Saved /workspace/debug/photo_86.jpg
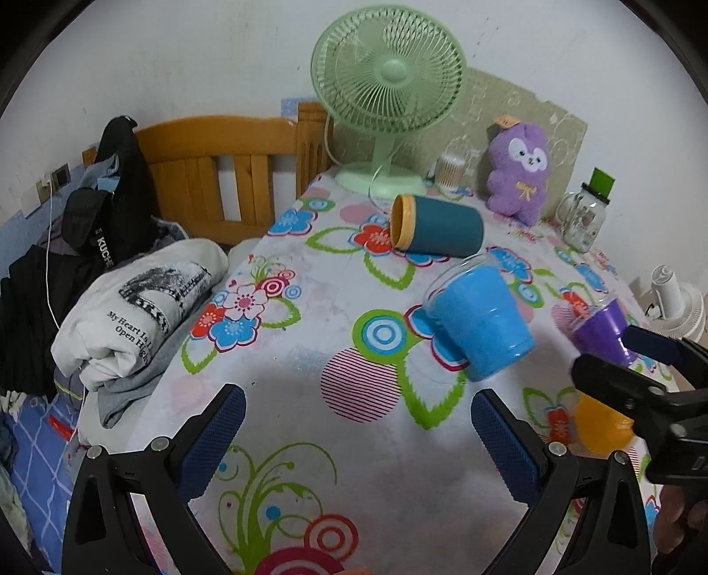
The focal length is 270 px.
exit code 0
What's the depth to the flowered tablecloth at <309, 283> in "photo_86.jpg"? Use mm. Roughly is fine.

about 257 mm

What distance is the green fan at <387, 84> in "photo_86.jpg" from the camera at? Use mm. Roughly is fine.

about 261 mm

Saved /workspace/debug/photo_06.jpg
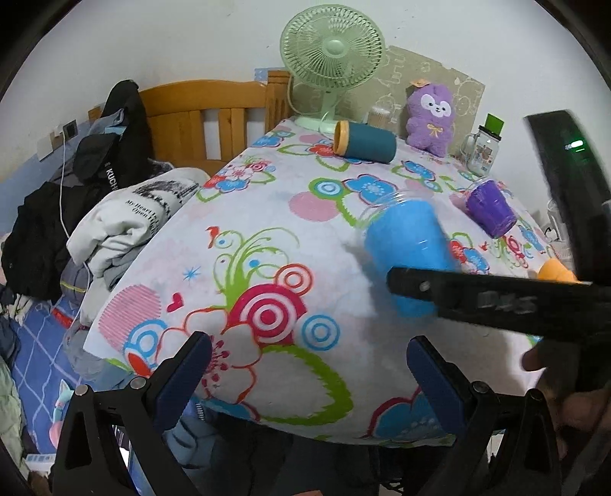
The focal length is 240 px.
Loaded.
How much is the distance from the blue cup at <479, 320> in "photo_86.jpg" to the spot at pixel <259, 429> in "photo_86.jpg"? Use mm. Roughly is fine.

about 167 mm

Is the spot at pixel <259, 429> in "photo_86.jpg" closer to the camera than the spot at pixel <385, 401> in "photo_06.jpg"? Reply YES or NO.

NO

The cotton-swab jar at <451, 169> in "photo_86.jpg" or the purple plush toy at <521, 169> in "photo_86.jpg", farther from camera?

the cotton-swab jar

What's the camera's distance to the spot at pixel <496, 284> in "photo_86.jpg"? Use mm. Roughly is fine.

about 185 mm

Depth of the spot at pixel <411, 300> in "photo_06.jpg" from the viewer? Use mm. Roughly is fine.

about 145 mm

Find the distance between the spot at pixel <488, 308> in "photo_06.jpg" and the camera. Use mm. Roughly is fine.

about 65 mm

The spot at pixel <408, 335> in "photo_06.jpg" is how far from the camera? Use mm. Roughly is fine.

about 159 mm

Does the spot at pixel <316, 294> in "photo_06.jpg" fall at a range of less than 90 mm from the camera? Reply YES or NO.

NO

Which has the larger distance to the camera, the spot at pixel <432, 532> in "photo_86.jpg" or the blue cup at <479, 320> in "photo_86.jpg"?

the blue cup at <479, 320> in "photo_86.jpg"

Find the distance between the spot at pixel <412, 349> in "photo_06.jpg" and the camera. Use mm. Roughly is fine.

about 101 mm

